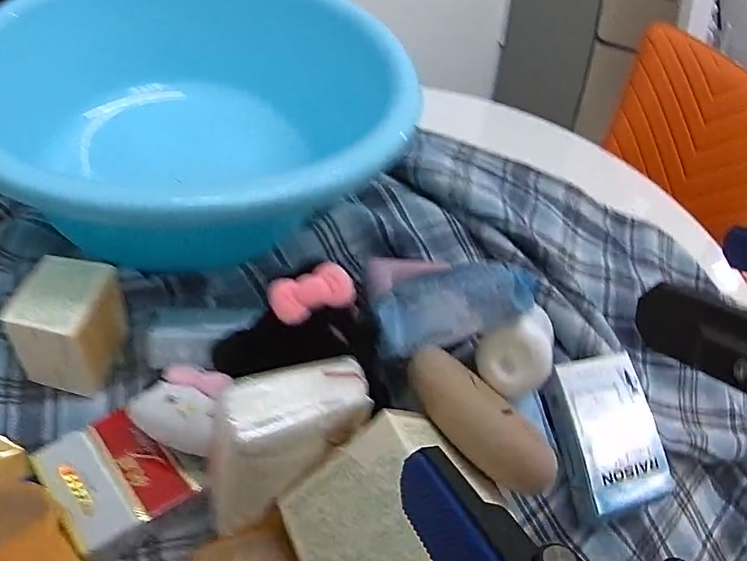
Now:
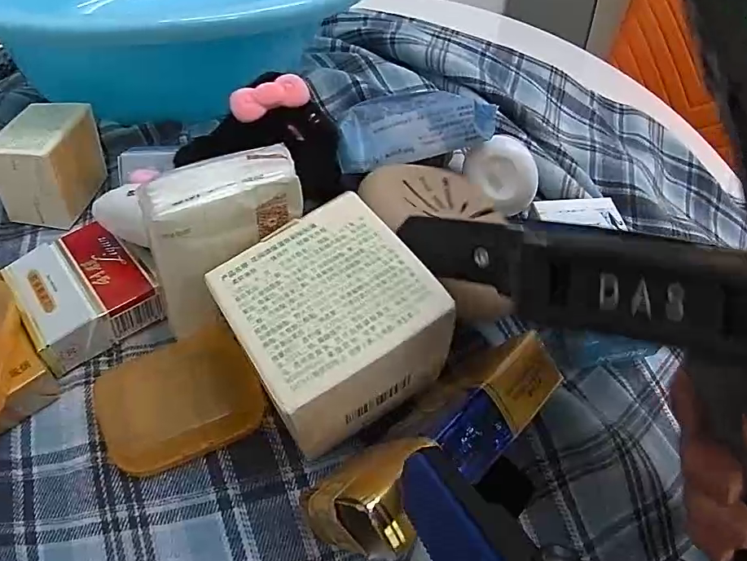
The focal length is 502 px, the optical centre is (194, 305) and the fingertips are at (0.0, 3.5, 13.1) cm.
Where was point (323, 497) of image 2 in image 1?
out of view
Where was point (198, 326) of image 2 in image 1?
[240, 532]
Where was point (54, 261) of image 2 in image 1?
[89, 455]
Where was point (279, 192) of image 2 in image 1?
[351, 414]
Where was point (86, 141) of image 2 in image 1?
[111, 308]
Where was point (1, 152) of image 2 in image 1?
[22, 323]
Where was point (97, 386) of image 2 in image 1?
out of view
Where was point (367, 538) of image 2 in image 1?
out of view
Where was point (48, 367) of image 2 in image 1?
out of view
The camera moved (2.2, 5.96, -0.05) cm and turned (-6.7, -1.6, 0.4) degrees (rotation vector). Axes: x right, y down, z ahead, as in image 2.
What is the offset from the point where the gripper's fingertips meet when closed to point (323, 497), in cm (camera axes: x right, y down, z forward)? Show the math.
Same point in image 1: out of view, so can't triangulate
Depth by eye ≈ 13.5 cm
Right of the camera ≈ 3.7 cm
Down from the camera ≈ 5.6 cm
From the fingertips = (right, down, depth) - fingertips = (3.7, 5.6, 13.5) - (0.0, 3.5, 13.1) = (3.7, 2.1, 0.4) cm
Between the fingers? no
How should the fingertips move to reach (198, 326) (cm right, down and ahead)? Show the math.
Same point in image 1: (240, 532)
Lens distortion: too large to triangulate
Depth by eye ≈ 19.1 cm
Right of the camera = (x - centre x) · depth / focal length = (198 - 194) · 19.1 / 502 = 0.2 cm
Down from the camera = (y - centre y) · depth / focal length = (326 - 305) · 19.1 / 502 = 0.8 cm
From the fingertips = (right, down, depth) - fingertips = (0.2, 0.8, 19.1) - (0.0, 3.5, 13.1) = (0.2, -2.7, 6.0) cm
Between the fingers? no
